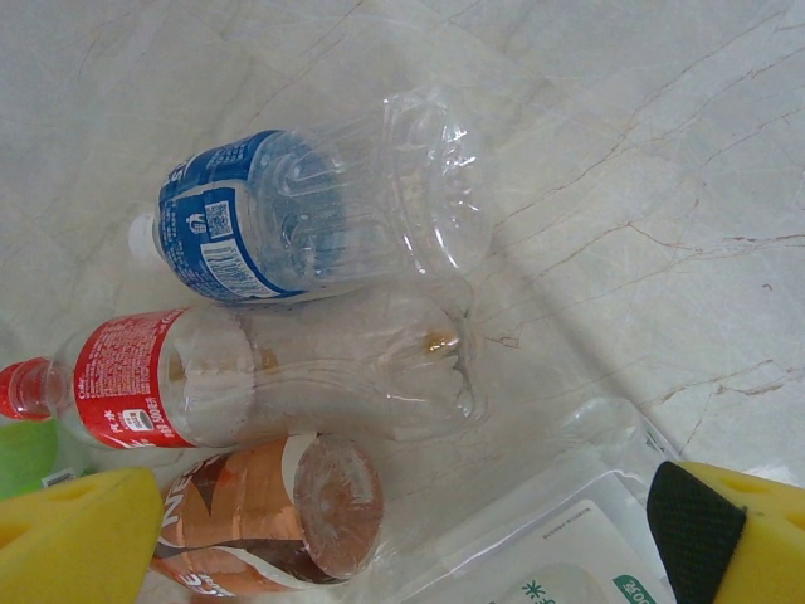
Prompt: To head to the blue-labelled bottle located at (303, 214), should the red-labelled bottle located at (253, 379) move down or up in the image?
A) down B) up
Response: B

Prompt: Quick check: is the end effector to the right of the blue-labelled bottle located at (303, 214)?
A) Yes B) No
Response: A

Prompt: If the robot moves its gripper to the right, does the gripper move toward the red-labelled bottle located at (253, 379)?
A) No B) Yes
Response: A

